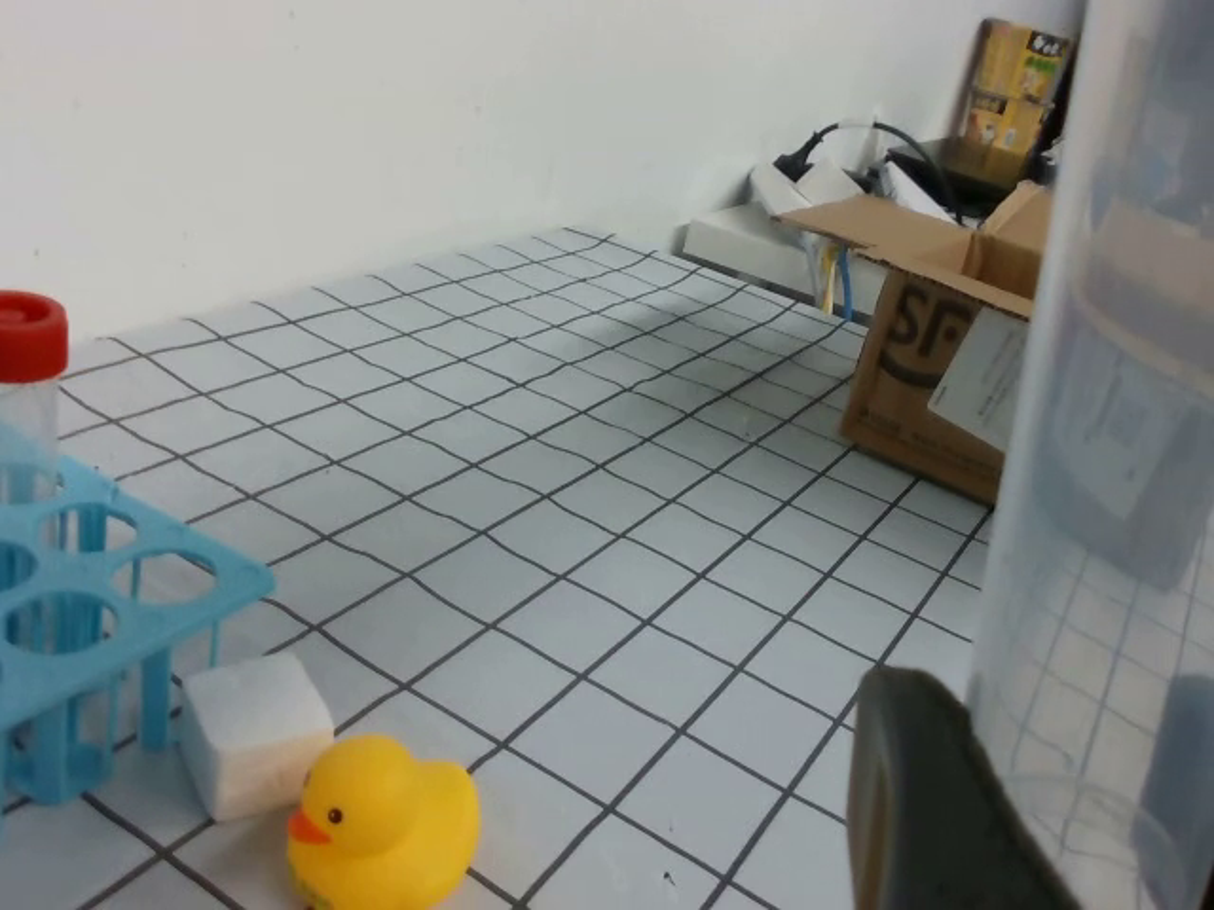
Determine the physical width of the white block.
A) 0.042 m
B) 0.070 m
A
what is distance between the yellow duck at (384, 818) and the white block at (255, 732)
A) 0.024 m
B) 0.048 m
B
